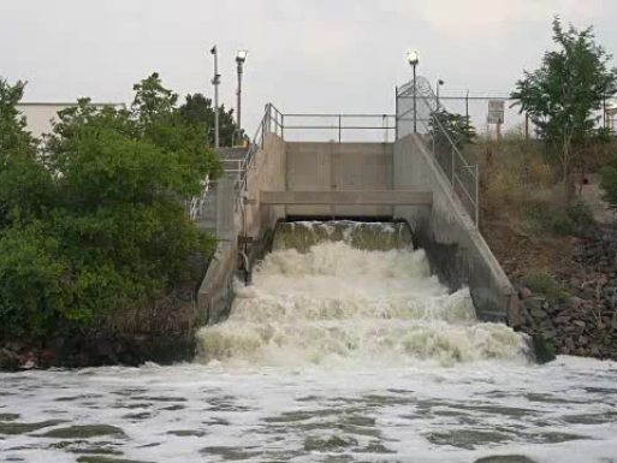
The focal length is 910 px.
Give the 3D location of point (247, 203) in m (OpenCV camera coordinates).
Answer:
(-1.61, -0.73, 23.97)

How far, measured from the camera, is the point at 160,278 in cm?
1888

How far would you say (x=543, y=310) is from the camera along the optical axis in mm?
19517

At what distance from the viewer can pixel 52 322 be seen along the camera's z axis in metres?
18.0

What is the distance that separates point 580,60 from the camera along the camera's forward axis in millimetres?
26581

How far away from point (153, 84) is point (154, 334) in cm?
609

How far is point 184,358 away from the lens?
17987 mm

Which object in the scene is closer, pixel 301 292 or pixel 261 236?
pixel 301 292

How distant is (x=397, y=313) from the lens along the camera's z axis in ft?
66.5

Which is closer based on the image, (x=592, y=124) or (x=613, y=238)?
(x=613, y=238)

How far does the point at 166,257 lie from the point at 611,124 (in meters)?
19.1

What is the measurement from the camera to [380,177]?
33.1m

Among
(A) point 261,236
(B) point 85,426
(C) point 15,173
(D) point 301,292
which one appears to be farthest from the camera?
(A) point 261,236

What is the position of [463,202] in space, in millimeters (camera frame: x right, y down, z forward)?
(4041, -752, 23915)

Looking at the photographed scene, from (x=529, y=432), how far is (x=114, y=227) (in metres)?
9.48

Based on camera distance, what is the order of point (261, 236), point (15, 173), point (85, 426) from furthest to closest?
point (261, 236), point (15, 173), point (85, 426)

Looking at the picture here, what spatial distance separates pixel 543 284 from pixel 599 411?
25.0 feet

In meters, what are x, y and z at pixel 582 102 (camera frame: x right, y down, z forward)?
(7.96, -3.74, 26.76)

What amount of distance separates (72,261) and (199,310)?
2749mm

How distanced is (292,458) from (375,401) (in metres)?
4.03

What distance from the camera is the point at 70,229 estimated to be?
17.9 m

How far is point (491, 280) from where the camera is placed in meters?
20.0

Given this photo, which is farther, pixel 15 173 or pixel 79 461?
pixel 15 173
